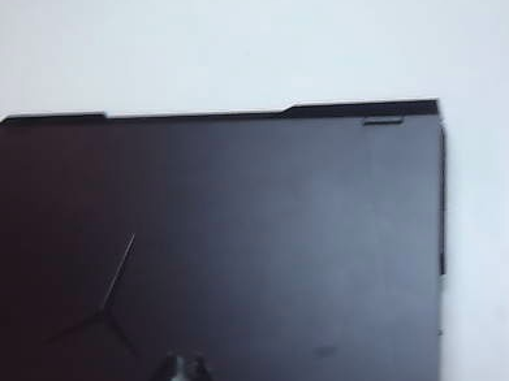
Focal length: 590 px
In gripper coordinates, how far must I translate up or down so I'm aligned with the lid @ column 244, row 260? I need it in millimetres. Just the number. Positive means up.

-158

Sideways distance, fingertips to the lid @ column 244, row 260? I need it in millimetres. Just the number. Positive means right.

9

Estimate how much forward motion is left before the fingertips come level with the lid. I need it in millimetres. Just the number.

184

